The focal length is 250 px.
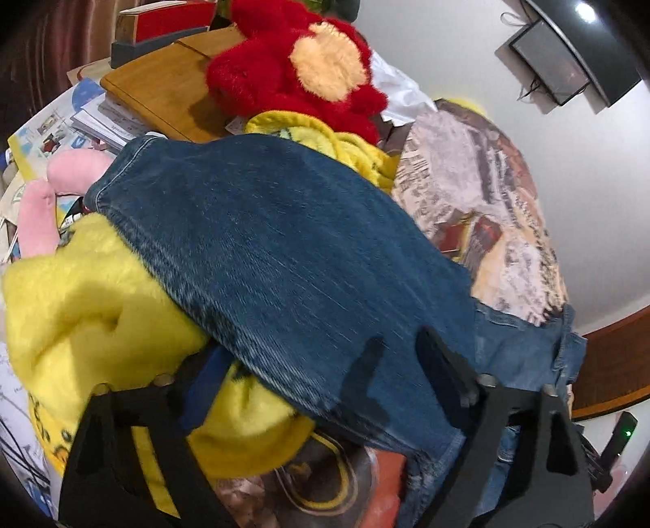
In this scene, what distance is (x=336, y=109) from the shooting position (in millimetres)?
266

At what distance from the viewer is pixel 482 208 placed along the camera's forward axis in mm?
360

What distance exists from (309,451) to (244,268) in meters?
0.148

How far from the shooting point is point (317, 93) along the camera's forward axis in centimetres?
23.7

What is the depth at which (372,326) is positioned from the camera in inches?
5.12

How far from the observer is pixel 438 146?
1.108 feet

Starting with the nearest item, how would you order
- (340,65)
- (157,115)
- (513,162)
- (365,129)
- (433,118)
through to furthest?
1. (157,115)
2. (340,65)
3. (365,129)
4. (433,118)
5. (513,162)

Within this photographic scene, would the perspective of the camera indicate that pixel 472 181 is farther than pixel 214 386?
Yes

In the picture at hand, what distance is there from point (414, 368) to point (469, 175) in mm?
369

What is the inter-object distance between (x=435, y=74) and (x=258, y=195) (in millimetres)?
1398

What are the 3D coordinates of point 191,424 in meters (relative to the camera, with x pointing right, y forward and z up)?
(-0.044, 0.061, -0.054)

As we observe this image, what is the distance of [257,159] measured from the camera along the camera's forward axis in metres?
0.146

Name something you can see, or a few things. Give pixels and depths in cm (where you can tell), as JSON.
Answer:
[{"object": "wooden board", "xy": [163, 89], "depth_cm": 21.9}, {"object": "yellow plush", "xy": [85, 309]}, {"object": "pink toy", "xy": [53, 195]}, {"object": "red plush", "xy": [293, 69], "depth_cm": 21.1}, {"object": "screen", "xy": [553, 69]}]

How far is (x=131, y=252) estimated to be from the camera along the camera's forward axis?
90 millimetres

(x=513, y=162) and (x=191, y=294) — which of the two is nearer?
(x=191, y=294)

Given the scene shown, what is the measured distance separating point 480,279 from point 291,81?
322 millimetres

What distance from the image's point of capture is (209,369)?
78 millimetres

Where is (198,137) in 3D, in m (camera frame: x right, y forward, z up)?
(-0.142, 0.228, 0.138)
